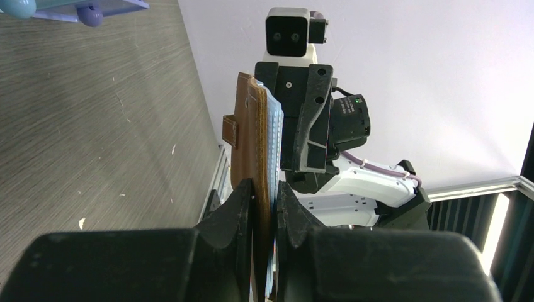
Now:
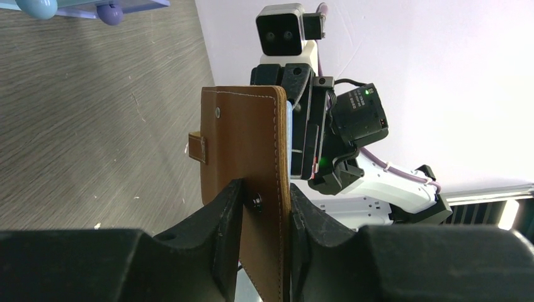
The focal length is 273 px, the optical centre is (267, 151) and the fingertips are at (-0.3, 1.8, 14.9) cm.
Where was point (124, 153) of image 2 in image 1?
[109, 151]
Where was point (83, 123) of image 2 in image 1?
[66, 121]
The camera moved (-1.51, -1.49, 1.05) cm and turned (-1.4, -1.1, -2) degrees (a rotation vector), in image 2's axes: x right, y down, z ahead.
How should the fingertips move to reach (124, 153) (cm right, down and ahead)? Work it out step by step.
Match in image 1: (109, 151)
Lens distortion: small
Without the rotation = (109, 151) rotated by (1.4, 1.1, 2) degrees = (116, 139)
Disparity in y = 139 − 153 = -14 px
Pixels from centre = 139 − 151 = -12 px
Depth = (focal length × move down − pixels from centre × move ahead) ÷ disparity = (273 × (-1.49) − (-12) × 1.05) ÷ (-14) = (-406.77 − (-12.6)) ÷ (-14) = -394.17 ÷ (-14) = 28.2 cm
Right of the camera = (x − centre x) × depth ÷ focal length = (124 − 267) × 28.2 ÷ 273 = -14.8 cm
Down from the camera = (y − centre y) × depth ÷ focal length = (153 − 151) × 28.2 ÷ 273 = 0.2 cm
From the fingertips = (right, down, depth) − fingertips = (-14.8, 0.2, 28.2) − (-0.3, 1.8, 14.9) = (-14.5, -1.6, 13.3) cm
Between the fingers? no
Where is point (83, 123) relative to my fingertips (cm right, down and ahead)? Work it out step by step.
Match in image 1: (66, 121)
Lens distortion: small
Without the rotation = (66, 121) rotated by (1.4, 1.1, 2) degrees = (75, 108)
Disparity in y = 108 − 123 = -15 px
Pixels from centre = 108 − 151 = -43 px
Depth = (focal length × move down − pixels from centre × move ahead) ÷ disparity = (273 × (-1.49) − (-43) × 1.05) ÷ (-15) = (-406.77 − (-45.15)) ÷ (-15) = -361.62 ÷ (-15) = 24.1 cm
Right of the camera ≈ -16.4 cm
Down from the camera ≈ -2.5 cm
From the fingertips = (right, down, depth) − fingertips = (-16.4, -2.5, 24.1) − (-0.3, 1.8, 14.9) = (-16.1, -4.3, 9.2) cm
Between the fingers? no
